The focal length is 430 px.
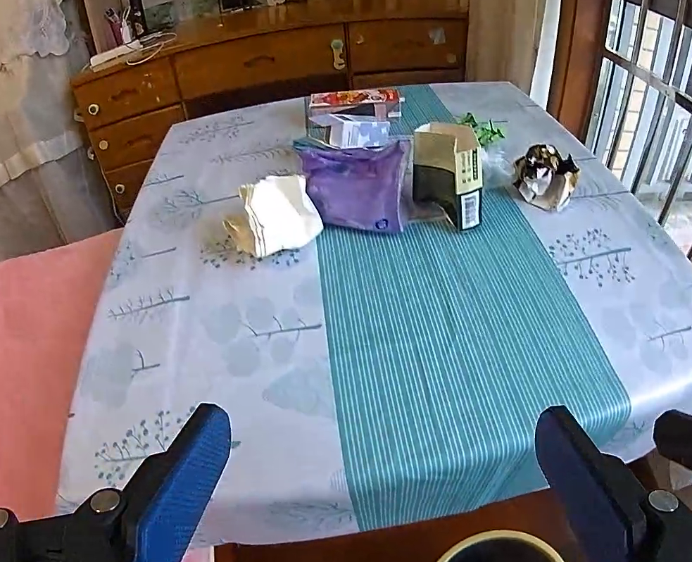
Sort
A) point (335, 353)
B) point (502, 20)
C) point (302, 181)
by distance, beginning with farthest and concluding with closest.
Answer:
1. point (502, 20)
2. point (302, 181)
3. point (335, 353)

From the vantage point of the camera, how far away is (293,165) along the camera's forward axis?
22.97 inches

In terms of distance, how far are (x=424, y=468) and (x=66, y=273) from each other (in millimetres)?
717

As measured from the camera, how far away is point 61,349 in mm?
560

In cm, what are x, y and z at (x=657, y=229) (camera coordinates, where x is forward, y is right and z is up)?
(43.6, 38.4, 6.8)

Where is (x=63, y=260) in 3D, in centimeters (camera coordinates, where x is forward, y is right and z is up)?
(72.0, -55.4, 4.5)

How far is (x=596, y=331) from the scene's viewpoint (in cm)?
34.9

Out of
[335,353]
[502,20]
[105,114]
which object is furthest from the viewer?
[105,114]

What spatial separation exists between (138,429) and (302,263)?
22.8 cm

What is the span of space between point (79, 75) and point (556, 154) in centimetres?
133.9

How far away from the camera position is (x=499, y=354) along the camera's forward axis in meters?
0.34

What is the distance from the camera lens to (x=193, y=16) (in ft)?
4.54

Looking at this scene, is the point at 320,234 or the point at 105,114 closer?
the point at 320,234

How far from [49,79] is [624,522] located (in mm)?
1572

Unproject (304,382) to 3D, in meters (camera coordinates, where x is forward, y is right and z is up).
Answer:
(0.346, -0.034, -0.082)

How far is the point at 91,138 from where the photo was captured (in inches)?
46.70

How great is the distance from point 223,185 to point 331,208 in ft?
0.62

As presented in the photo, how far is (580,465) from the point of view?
0.08m

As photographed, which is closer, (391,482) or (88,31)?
(391,482)

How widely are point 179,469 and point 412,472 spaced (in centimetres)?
23.8

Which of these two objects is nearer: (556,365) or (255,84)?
(556,365)

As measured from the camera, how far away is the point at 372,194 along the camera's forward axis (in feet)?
1.47

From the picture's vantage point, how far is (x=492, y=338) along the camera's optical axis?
35.6 cm
